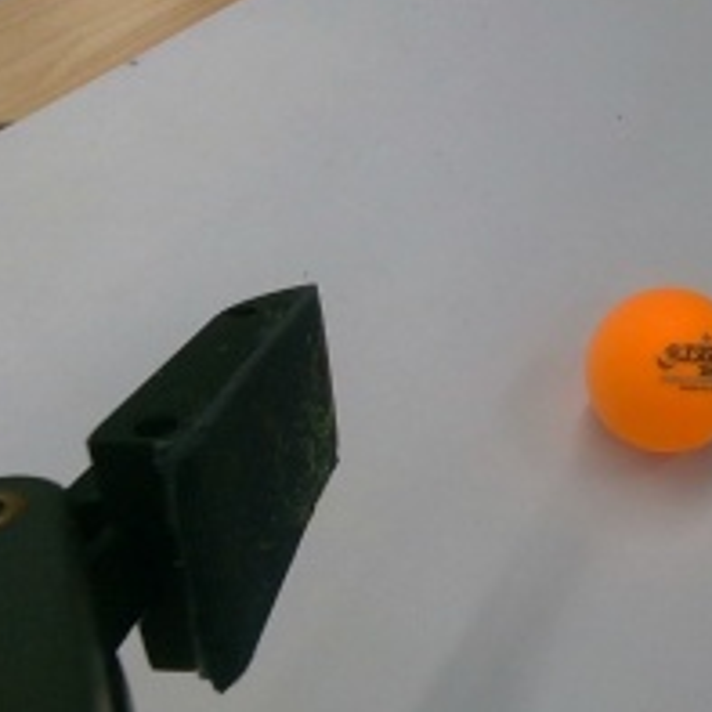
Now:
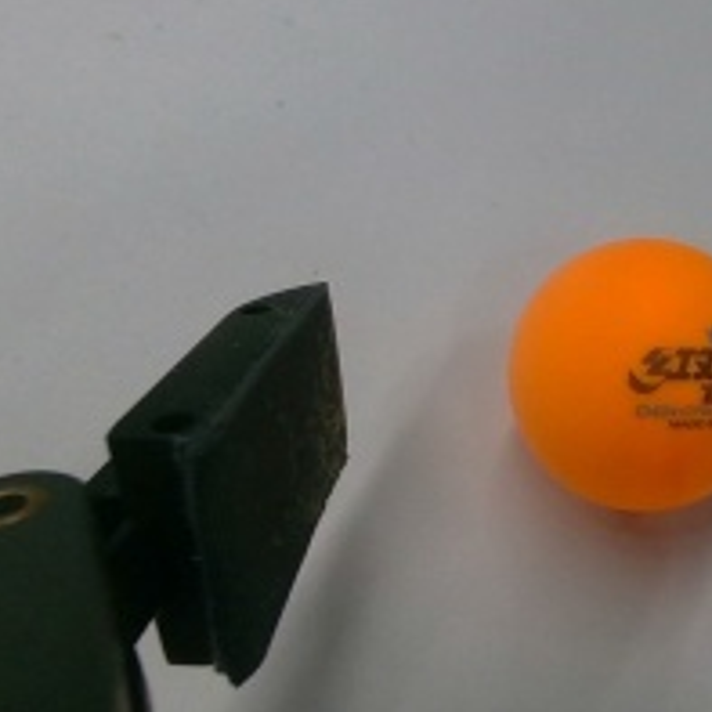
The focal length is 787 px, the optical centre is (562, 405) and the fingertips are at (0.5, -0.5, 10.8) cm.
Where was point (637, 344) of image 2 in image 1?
[661, 341]
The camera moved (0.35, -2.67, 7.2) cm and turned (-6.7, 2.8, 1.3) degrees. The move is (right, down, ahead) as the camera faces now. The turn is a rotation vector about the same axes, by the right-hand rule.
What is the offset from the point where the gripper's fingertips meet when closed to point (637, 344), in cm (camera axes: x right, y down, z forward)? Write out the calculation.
In image 1: (661, 341)
Lens distortion: small
Corrected for the turn = (661, 341) rotated by (6.7, -2.8, -1.3) degrees = (621, 246)
Disparity in y = 246 − 344 = -98 px
Pixels from centre = 246 − 405 = -159 px
Depth = (focal length × move down − pixels from centre × move ahead) ÷ disparity = (787 × (-2.67) − (-159) × 7.2) ÷ (-98) = (-2101.29 − (-1144.8)) ÷ (-98) = -956.49 ÷ (-98) = 9.8 cm
Right of the camera = (x − centre x) × depth ÷ focal length = (637 − 562) × 9.8 ÷ 787 = 0.9 cm
Down from the camera = (y − centre y) × depth ÷ focal length = (344 − 405) × 9.8 ÷ 787 = -0.8 cm
From the fingertips = (right, down, depth) − fingertips = (0.9, -0.8, 9.8) − (0.5, -0.5, 10.8) = (0.4, -0.3, -1.0) cm
Would the fingertips close on that exact spot? yes
